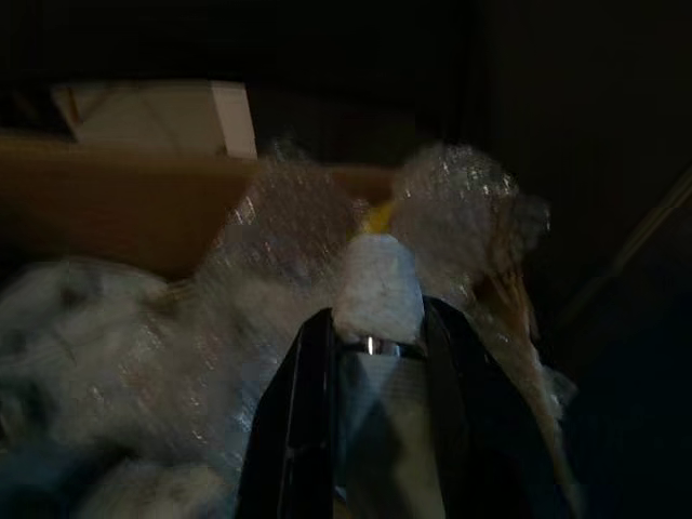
<question>For this image, determine the depth of the surface at column 416, row 304. (in inches) Round it.</question>
<answer>The depth is 4 inches.</answer>
<question>How far from the camera would you say the surface at column 506, row 433 is in inches? Round it.</question>
<answer>3 inches from the camera.</answer>
<question>i need the depth for the surface at column 323, row 364
(in inches) Round it.</question>
<answer>Somewhere near 3 inches.</answer>
<question>farther from camera: the surface at column 503, row 398 or the surface at column 355, row 324?</question>
<answer>That's the surface at column 355, row 324.</answer>
<question>How far away from the viewer does the surface at column 461, row 372 sit in inches? Round it.</question>
<answer>The depth is 3 inches.</answer>
<question>The surface at column 399, row 355 is how far from the camera in inches? Round it.</question>
<answer>It's about 4 inches away.</answer>
